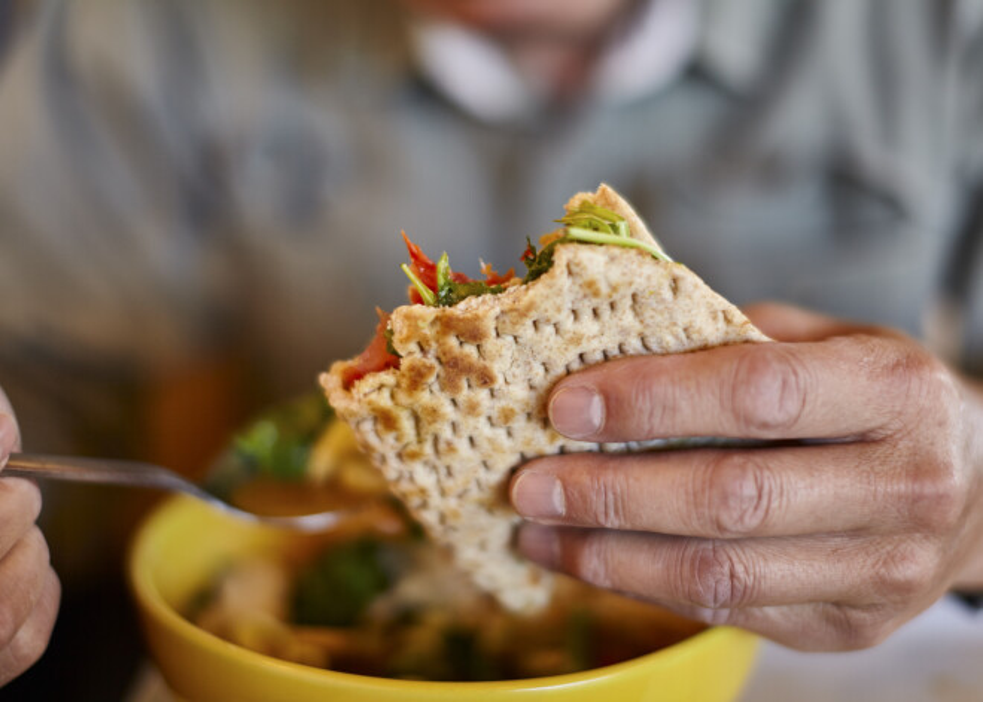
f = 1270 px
Tell me how wide the pita bread sandwich located at <508, 368> is. Use mm. Just the number. -> 79
Checking: how far is the pita bread sandwich located at <508, 368> from my camera right now? Use mm. Just the number. -> 276
